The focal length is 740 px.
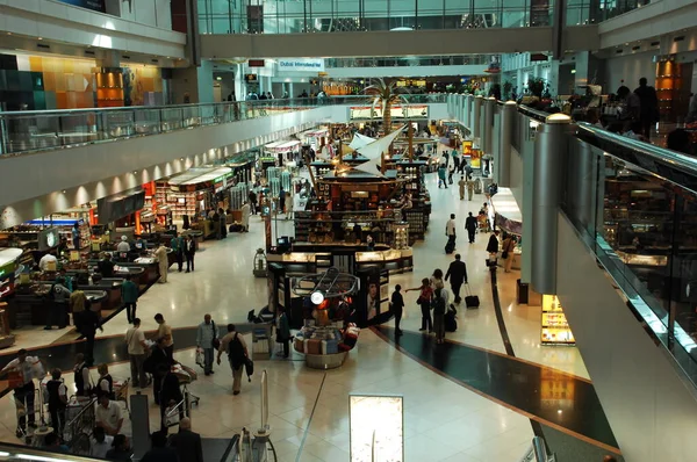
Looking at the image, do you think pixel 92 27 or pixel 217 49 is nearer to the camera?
pixel 92 27

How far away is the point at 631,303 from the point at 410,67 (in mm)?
49597

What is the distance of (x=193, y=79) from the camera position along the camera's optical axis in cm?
2872

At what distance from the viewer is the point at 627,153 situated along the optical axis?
4035mm

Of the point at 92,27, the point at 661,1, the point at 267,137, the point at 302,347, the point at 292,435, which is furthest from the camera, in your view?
the point at 267,137

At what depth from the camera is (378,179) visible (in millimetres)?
28547

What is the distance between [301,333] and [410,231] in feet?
43.5

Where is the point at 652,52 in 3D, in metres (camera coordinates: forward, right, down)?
(20.94, 8.55, -5.02)

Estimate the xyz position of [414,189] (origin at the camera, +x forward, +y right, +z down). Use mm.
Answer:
(31562, 2785, -1750)

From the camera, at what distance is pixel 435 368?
1341cm

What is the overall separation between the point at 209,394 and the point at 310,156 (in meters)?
38.1

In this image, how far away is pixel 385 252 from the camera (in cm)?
2134

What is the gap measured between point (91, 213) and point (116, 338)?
825 cm

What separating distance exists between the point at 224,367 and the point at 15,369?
3.72 m

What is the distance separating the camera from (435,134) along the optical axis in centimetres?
7275

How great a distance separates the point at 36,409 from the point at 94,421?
5.93ft

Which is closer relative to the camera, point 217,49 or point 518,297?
point 518,297

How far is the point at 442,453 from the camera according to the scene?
10070mm

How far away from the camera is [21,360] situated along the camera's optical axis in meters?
11.4

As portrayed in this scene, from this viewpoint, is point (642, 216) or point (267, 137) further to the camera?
point (267, 137)

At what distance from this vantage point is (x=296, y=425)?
11062 millimetres

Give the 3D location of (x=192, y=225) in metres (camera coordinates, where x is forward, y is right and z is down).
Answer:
(27.27, -5.73, -0.19)

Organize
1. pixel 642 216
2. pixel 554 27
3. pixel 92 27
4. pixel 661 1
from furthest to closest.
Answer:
pixel 554 27 > pixel 92 27 > pixel 661 1 > pixel 642 216
